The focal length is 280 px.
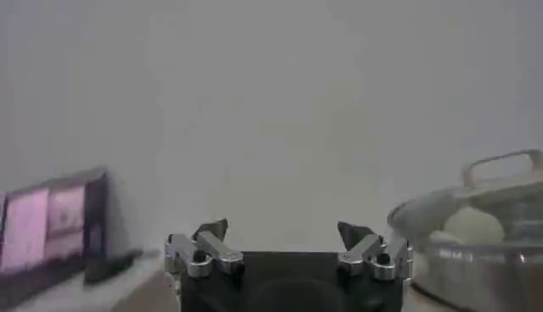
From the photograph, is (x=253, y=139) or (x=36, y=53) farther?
(x=36, y=53)

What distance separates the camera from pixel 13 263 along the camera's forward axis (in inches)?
31.06

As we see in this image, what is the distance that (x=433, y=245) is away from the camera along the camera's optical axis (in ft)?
0.95

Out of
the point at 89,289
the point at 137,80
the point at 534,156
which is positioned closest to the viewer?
the point at 89,289

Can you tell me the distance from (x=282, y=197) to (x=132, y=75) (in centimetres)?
54.3

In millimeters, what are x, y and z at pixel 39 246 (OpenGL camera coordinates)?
(-648, -253, -783)

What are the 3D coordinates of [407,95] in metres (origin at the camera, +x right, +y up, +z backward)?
(0.319, 0.141, -0.644)

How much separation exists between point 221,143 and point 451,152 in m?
0.56

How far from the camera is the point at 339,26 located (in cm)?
66.9

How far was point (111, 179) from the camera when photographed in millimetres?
811

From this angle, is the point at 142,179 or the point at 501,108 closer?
the point at 501,108

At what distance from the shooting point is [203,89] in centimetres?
75.1

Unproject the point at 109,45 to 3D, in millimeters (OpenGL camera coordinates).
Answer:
(-461, 321, -802)

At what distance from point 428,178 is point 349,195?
0.599 feet

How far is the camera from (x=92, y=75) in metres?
0.81

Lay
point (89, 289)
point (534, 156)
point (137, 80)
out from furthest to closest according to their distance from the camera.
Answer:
1. point (137, 80)
2. point (534, 156)
3. point (89, 289)

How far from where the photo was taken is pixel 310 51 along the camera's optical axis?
0.69 metres

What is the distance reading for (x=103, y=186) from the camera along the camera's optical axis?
2.585 feet

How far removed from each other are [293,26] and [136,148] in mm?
543

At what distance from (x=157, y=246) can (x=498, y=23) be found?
986 mm

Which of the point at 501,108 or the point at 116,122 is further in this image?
the point at 116,122

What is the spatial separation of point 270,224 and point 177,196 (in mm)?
268

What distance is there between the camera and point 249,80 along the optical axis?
0.73 m
